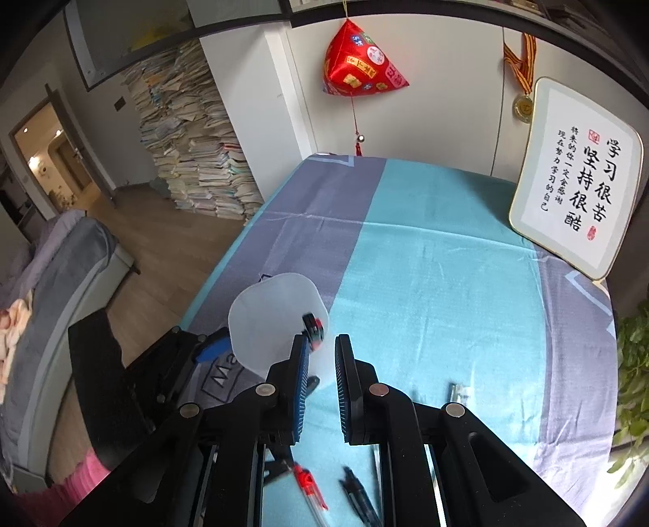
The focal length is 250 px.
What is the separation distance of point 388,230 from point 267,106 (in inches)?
21.26

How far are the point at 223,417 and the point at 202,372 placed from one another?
0.22 meters

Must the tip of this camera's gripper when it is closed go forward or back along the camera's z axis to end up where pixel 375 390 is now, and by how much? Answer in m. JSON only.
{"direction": "back", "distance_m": 0.055}

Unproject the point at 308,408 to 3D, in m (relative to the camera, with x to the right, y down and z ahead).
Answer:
(-0.013, 0.120, 0.208)

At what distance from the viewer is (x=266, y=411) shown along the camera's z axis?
0.07m

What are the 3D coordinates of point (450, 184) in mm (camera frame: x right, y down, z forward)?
(209, -152, 353)

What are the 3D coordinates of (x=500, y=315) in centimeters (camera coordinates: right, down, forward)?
(19.2, 4.1, 21.8)

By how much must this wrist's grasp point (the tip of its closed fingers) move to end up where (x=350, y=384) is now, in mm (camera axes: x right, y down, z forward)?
(8, -1, -53)

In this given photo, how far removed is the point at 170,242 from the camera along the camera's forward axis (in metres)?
1.30

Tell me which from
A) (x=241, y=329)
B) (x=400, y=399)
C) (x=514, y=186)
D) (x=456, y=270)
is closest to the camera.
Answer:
(x=400, y=399)

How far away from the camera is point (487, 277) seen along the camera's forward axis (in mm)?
247

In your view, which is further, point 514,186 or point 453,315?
point 514,186

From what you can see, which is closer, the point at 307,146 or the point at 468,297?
the point at 468,297

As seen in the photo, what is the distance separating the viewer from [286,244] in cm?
33.7

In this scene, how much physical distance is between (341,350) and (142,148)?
2.49m

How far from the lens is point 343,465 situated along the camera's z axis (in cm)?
17.0

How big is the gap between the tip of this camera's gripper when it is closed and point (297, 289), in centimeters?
5.2

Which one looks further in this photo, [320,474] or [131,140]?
[131,140]

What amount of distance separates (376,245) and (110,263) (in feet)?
4.58

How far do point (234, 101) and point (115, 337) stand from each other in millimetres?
1242

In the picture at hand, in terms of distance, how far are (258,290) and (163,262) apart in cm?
135.0

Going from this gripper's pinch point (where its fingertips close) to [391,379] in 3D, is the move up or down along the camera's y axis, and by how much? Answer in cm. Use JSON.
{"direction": "down", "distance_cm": 5.7}

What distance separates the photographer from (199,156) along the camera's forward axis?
0.99 meters

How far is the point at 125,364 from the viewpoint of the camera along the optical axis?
0.85m

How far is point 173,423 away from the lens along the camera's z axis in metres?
0.05

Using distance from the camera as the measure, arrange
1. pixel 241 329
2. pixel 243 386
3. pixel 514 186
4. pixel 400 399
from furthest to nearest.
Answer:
pixel 514 186, pixel 243 386, pixel 241 329, pixel 400 399

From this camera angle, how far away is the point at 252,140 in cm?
69.2
